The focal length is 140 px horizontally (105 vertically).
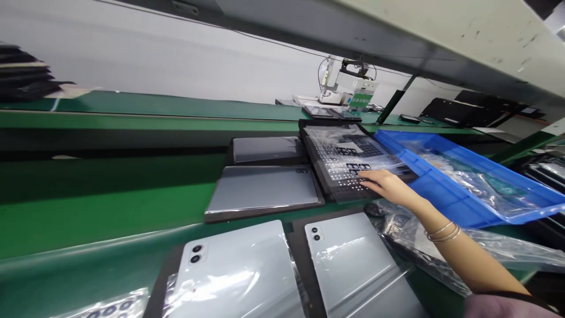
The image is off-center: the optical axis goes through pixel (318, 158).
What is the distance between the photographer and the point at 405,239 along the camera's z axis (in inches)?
12.69

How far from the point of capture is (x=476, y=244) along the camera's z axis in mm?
227

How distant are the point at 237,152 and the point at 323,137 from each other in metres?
0.299

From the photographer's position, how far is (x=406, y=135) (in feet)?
2.034

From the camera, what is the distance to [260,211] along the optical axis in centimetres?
31.9

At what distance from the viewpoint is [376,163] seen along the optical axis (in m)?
0.450

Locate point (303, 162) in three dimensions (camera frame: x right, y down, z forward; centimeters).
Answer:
(-5.4, 1.7, 49.1)

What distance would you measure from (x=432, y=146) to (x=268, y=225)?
81.3cm

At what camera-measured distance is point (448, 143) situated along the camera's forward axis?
627 mm

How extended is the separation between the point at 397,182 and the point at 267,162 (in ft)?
1.225

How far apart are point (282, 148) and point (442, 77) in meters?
1.084

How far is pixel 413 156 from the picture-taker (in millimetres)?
440

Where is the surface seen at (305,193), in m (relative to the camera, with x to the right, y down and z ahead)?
(-0.035, 0.120, 0.370)

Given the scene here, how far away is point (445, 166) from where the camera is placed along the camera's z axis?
57.5 cm

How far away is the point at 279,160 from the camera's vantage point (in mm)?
476

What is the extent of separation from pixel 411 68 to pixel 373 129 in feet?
1.529

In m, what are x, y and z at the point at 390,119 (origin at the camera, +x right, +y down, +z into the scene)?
(0.660, -0.477, 1.292)
